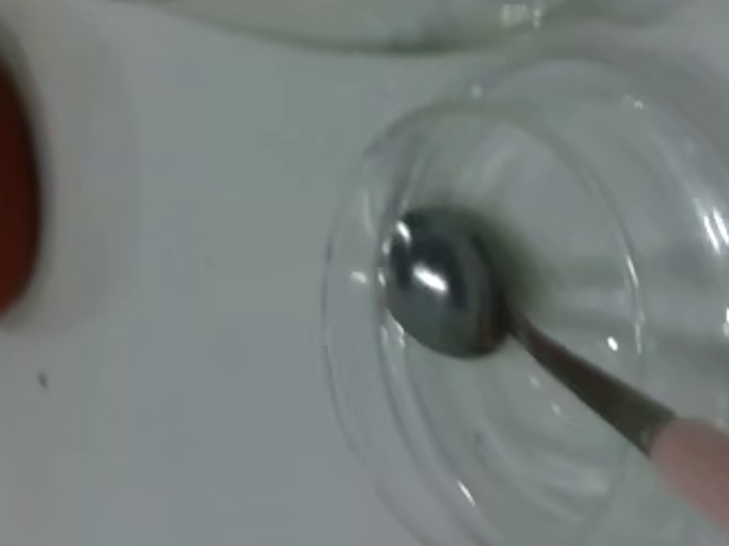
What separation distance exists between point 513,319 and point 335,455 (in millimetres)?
65

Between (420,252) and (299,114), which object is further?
(299,114)

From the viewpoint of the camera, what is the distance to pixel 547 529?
0.780ft

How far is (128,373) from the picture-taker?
0.354m

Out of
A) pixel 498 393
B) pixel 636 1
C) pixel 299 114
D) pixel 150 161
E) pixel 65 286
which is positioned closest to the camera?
pixel 636 1

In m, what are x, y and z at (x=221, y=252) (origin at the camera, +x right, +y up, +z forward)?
(-0.033, 0.005, 0.311)

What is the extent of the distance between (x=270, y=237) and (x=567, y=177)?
89 millimetres

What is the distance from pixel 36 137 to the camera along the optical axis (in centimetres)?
38.0

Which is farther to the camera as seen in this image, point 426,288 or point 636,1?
point 426,288

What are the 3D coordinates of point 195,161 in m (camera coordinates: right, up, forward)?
(-0.039, 0.026, 0.315)

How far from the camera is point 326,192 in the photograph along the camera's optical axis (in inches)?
10.91

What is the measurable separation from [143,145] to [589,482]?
15.5 cm

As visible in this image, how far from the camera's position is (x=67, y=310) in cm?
37.8

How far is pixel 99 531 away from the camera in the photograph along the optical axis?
14.92 inches

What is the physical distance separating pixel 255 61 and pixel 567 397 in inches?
4.25

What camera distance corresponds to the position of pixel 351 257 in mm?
273

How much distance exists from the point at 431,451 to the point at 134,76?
13.0cm

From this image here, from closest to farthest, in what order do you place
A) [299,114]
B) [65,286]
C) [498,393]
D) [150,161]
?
[498,393], [299,114], [150,161], [65,286]

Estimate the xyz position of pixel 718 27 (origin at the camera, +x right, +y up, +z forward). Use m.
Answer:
(0.051, 0.035, 0.199)

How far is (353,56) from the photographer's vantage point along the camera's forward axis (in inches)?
10.43

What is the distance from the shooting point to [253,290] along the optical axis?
0.303 m

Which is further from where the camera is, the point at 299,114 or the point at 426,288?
the point at 299,114

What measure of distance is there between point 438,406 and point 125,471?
0.134 meters
